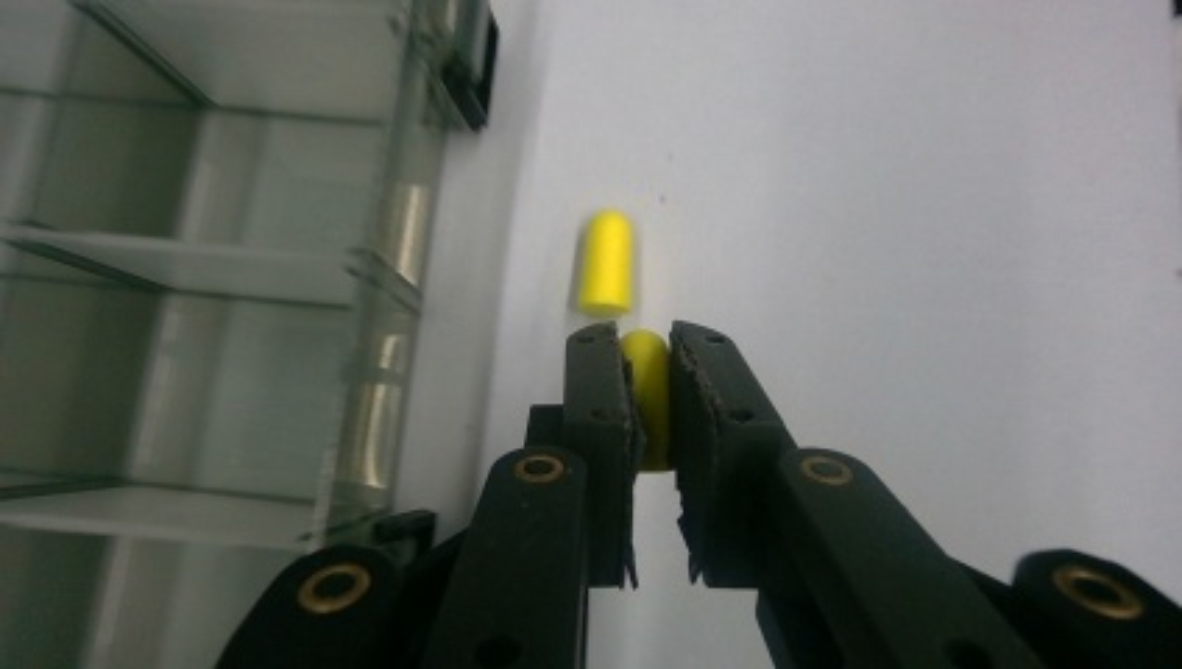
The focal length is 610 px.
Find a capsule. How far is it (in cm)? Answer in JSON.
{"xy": [606, 285], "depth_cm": 13.7}
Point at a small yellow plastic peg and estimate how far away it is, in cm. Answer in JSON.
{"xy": [642, 344], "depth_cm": 9.3}
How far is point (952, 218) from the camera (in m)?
0.153
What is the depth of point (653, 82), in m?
0.158
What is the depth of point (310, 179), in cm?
15.2
